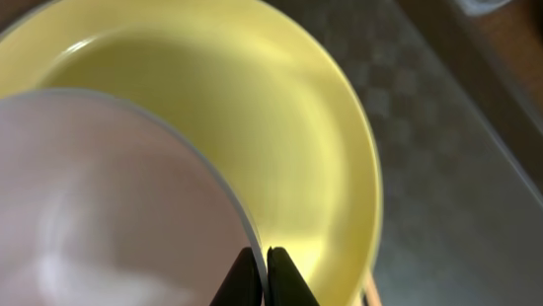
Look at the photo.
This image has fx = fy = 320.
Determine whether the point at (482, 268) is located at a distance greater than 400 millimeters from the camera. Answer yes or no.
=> no
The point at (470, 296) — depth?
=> The camera sees the point at (470, 296) at a depth of 15.6 centimeters.
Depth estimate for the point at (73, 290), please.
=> The distance from the camera to the point at (73, 290) is 12.1 centimeters.
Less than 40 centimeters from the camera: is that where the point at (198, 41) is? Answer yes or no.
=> yes
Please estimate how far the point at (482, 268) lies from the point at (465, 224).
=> The point at (482, 268) and the point at (465, 224) are 2.2 centimeters apart.
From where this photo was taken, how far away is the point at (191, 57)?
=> The point at (191, 57) lies at roughly 15.3 centimeters from the camera.
